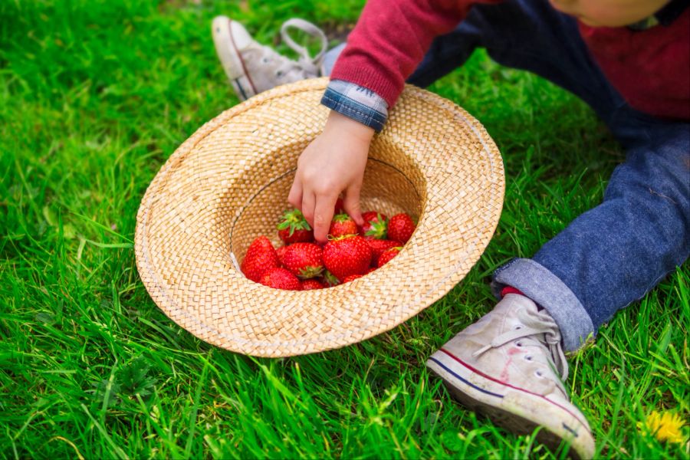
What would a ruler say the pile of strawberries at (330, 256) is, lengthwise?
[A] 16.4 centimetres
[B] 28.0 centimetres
A
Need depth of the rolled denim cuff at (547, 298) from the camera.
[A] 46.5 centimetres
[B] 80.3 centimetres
B
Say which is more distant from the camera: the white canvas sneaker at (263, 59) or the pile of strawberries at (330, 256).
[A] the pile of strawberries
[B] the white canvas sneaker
B
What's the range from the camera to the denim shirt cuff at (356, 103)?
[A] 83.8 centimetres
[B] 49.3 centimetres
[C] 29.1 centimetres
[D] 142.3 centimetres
A
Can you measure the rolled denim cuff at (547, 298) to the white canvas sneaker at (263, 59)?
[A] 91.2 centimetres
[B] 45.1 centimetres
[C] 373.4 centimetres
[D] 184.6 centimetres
B
